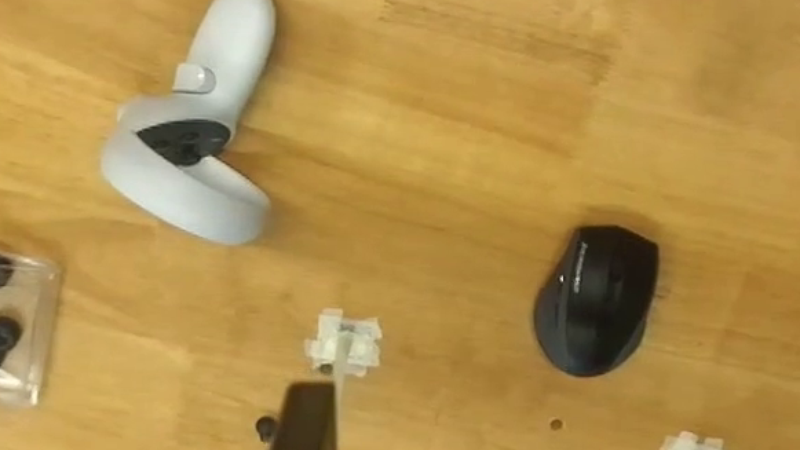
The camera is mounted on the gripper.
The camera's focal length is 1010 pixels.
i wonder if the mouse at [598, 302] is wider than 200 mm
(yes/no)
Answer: no
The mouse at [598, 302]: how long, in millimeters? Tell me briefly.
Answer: The length of the mouse at [598, 302] is about 100 mm.
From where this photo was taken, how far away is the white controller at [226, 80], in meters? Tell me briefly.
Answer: The estimated depth of the white controller at [226, 80] from the camera is 0.545 m.
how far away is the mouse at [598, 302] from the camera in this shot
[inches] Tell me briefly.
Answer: The depth of the mouse at [598, 302] is 24.1 in.
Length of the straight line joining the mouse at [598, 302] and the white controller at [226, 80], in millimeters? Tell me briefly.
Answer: distance from the mouse at [598, 302] to the white controller at [226, 80] is roughly 254 mm
